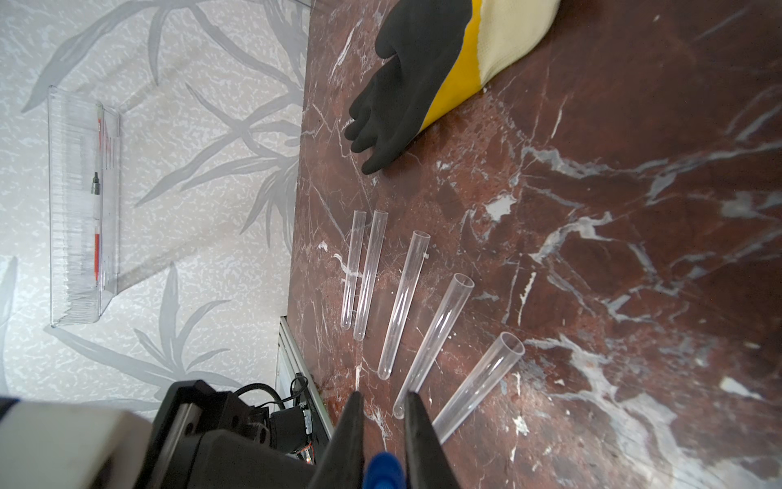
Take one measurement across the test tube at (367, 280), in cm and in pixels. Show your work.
Real size ≈ 15.5 cm
Edges: (356, 340), (381, 210)
Size in pixels = √((381 − 356)² + (340 − 210)²) = 132 px
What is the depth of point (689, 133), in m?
0.108
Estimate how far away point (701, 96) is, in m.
0.105
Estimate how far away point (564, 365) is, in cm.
14.4
